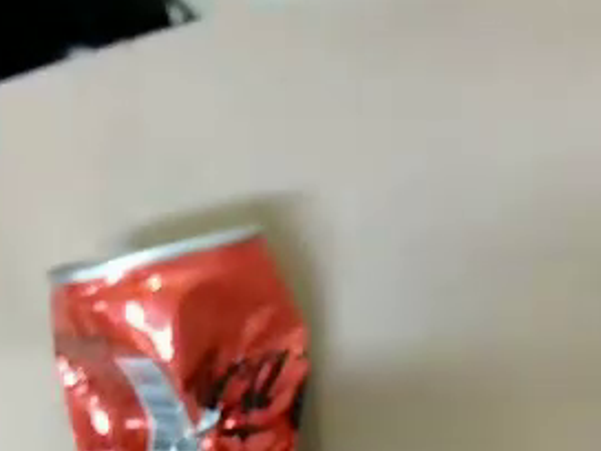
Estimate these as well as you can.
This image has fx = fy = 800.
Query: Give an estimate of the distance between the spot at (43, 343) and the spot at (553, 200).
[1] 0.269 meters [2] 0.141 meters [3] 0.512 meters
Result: 2
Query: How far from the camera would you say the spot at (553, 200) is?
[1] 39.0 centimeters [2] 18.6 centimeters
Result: 2
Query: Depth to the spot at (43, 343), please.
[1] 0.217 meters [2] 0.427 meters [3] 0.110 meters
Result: 1
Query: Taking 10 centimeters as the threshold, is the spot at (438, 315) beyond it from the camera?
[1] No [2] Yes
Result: 2
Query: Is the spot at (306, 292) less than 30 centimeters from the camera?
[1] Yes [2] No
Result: 1
